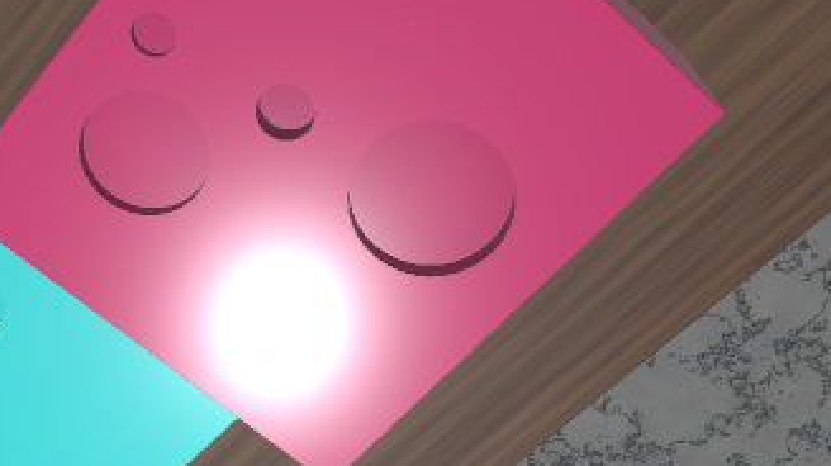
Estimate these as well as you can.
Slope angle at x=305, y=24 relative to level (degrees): 0
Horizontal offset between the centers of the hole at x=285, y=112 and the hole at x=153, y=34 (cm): 4
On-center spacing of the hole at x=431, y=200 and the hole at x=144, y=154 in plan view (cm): 8
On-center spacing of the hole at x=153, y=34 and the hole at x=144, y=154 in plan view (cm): 4
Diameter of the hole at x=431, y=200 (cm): 5
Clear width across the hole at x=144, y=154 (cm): 4
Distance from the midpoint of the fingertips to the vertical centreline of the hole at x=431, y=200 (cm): 5
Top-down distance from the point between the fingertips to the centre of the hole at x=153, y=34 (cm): 6
